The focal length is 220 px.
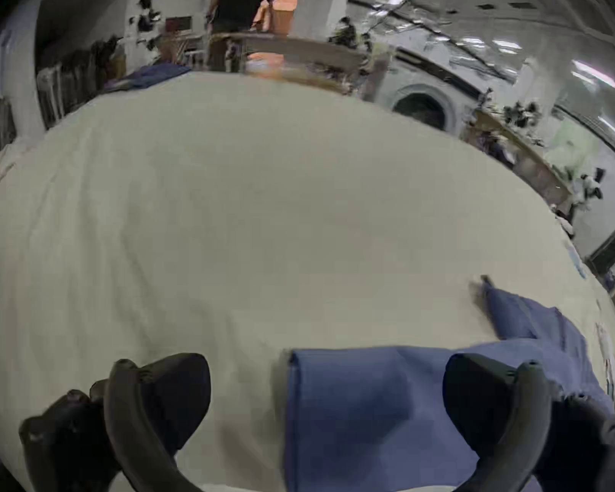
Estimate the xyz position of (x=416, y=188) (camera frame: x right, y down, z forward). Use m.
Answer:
(0.148, -0.080, 0.266)

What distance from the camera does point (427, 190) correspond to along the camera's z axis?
270 millimetres

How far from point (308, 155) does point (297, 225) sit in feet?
0.380

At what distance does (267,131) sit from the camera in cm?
28.2

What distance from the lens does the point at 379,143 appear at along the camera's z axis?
33.9 cm

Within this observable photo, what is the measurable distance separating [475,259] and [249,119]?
379mm

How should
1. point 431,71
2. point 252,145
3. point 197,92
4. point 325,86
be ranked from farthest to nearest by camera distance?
point 325,86 > point 431,71 > point 197,92 > point 252,145

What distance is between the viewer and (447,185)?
0.305 m

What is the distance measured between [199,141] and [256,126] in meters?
0.090

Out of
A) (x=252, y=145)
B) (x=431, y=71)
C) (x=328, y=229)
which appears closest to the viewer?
(x=328, y=229)

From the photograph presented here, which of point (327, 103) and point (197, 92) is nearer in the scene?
point (197, 92)

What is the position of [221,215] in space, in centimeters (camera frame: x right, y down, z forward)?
(-7.5, -2.7, 17.9)

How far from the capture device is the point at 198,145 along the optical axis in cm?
23.1

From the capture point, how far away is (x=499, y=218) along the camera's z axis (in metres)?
0.291

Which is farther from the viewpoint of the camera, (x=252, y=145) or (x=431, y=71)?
(x=431, y=71)

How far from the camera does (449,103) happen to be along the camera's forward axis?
33.97 inches

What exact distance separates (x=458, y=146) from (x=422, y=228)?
0.566m

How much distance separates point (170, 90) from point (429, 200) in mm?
608

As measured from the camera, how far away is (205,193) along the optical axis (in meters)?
0.189

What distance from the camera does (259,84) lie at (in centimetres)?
47.9

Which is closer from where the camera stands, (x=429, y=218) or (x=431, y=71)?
(x=429, y=218)

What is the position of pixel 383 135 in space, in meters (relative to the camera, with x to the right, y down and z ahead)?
(0.146, -0.218, 0.374)

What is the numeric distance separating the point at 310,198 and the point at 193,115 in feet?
0.884
